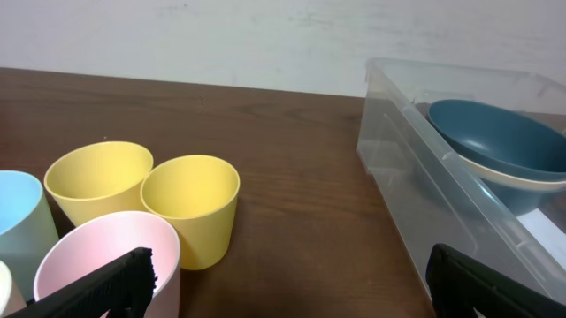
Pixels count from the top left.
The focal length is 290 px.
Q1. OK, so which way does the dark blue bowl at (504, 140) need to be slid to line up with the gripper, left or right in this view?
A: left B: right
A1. A

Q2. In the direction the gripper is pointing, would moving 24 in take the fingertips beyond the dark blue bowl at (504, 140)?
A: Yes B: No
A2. A

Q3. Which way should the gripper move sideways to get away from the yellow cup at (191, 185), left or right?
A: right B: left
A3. A

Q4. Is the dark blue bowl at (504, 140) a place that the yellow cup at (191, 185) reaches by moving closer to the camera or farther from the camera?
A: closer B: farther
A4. B

